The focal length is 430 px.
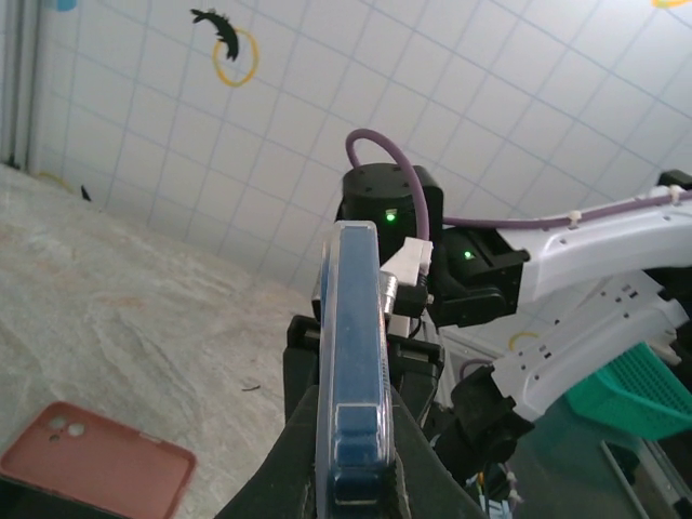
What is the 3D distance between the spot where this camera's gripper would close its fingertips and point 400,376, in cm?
16.4

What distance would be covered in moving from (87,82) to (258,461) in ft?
2.034

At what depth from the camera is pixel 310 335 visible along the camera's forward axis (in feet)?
0.892

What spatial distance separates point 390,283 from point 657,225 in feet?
0.917

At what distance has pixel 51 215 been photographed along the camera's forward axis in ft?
2.011

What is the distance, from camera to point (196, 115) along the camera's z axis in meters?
0.674

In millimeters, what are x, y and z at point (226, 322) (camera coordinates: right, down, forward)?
(-167, 86, 597)

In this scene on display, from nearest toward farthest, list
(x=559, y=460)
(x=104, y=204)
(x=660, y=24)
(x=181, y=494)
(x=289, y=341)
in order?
(x=289, y=341), (x=181, y=494), (x=660, y=24), (x=559, y=460), (x=104, y=204)

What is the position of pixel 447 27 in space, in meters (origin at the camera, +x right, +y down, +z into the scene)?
(0.146, -0.333, 0.598)

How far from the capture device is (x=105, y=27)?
0.620m

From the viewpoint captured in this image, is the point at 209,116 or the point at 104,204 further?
the point at 104,204

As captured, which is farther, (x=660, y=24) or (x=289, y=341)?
(x=660, y=24)

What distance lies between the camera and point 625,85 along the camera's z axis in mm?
623

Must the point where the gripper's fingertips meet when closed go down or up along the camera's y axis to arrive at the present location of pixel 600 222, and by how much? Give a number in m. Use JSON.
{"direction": "up", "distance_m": 0.067}

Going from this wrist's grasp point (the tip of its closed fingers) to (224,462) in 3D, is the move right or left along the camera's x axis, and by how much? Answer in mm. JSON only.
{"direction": "left", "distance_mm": 125}

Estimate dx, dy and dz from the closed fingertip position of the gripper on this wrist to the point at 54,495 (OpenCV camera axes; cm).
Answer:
(-23.5, 15.6, 24.2)

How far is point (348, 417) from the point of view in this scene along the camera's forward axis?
0.068 m

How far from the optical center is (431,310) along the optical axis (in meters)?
0.334

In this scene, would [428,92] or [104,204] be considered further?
[104,204]

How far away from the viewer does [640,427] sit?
0.802 m

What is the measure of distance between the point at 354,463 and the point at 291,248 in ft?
2.375

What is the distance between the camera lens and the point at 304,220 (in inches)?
29.55

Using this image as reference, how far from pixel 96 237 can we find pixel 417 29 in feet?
1.822

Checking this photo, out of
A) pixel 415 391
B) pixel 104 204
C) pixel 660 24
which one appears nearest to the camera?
pixel 415 391

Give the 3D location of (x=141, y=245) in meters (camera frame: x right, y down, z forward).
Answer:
(-0.313, -0.024, 0.648)

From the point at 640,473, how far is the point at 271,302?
708 millimetres

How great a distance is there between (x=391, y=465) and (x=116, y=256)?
63.7 centimetres
